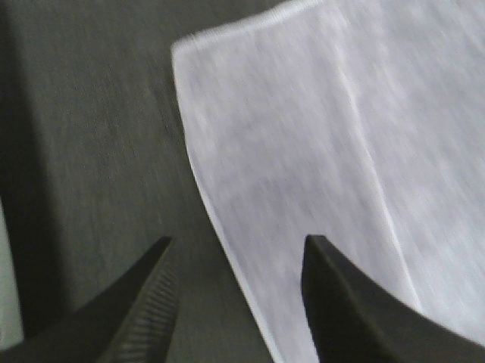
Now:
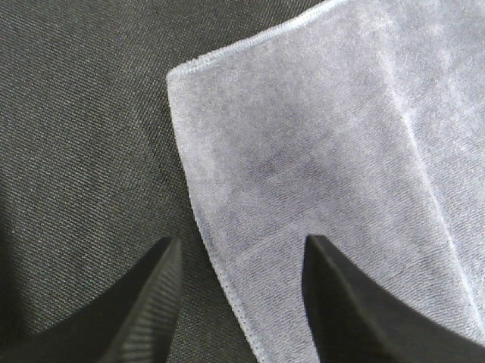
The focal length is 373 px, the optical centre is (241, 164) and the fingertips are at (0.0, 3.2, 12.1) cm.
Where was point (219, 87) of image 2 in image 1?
[213, 63]
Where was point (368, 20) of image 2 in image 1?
[327, 18]
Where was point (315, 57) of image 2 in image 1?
[287, 46]
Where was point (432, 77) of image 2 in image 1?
[373, 65]
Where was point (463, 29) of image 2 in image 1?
[399, 30]
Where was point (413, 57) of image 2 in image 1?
[359, 48]
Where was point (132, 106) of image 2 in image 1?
[143, 73]
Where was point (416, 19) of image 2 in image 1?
[363, 19]
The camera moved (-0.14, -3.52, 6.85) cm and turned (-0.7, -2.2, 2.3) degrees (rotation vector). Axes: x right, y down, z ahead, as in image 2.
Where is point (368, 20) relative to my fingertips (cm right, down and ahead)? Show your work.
Same point in image 1: (327, 18)
Lens distortion: small
Without the rotation = (327, 18) rotated by (0.7, 2.2, -2.3) degrees = (337, 8)
Parallax in x = 337 - 368 = -31 px
Pixels from centre = 337 - 241 = 96 px
Depth = (focal length * move right - pixels from centre * move ahead) / parallax = (373 * (-0.14) - 96 * 6.85) / (-31) = (-52.22 - 657.6) / (-31) = -709.82 / (-31) = 22.9 cm
Right of the camera = (x - centre x) * depth / focal length = (368 - 241) * 22.9 / 373 = 7.8 cm
Down from the camera = (y - centre y) * depth / focal length = (20 - 164) * 22.9 / 373 = -8.8 cm
From the fingertips = (right, down, depth) - fingertips = (7.8, -8.8, 22.9) - (0.0, 3.2, 12.1) = (7.8, -12.0, 10.8) cm
Between the fingers? no
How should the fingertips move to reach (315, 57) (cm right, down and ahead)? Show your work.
Same point in image 1: (287, 46)
Lens distortion: small
Without the rotation = (287, 46) rotated by (0.7, 2.2, -2.3) degrees = (297, 38)
Parallax in y = 38 - 57 = -19 px
Pixels from centre = 38 - 164 = -126 px
Depth = (focal length * move down - pixels from centre * move ahead) / parallax = (373 * (-3.52) - (-126) * 6.85) / (-19) = (-1312.96 - (-863.1)) / (-19) = -449.86 / (-19) = 23.7 cm
Right of the camera = (x - centre x) * depth / focal length = (315 - 241) * 23.7 / 373 = 4.7 cm
Down from the camera = (y - centre y) * depth / focal length = (57 - 164) * 23.7 / 373 = -6.8 cm
From the fingertips = (right, down, depth) - fingertips = (4.7, -6.8, 23.7) - (0.0, 3.2, 12.1) = (4.7, -10.0, 11.6) cm
Between the fingers? no
